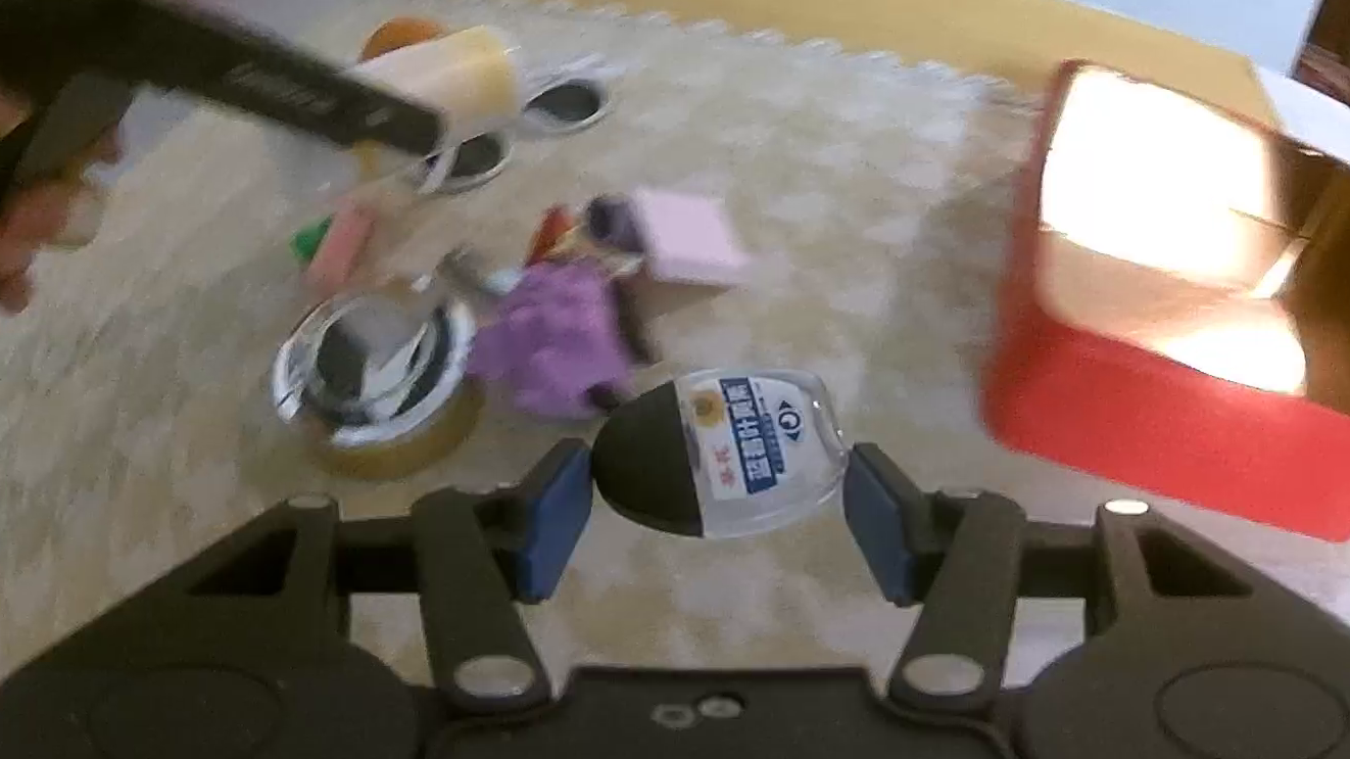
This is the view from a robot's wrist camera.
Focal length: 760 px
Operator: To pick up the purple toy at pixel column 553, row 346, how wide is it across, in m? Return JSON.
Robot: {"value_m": 0.048}
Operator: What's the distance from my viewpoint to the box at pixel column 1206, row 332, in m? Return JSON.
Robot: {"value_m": 0.302}
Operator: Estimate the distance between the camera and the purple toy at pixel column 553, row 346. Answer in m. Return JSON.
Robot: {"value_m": 0.234}
